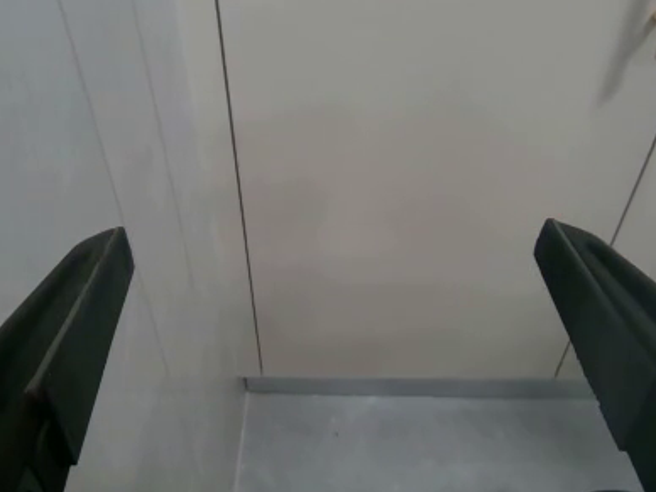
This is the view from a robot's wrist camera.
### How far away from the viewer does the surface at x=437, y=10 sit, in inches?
17.4 inches.

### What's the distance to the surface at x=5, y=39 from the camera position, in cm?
19.9 centimetres.

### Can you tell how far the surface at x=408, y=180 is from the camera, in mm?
539 millimetres.

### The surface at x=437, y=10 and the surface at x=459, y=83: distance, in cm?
6.5 centimetres.

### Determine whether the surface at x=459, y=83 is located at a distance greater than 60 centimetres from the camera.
No.

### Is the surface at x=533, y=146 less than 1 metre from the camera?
Yes.

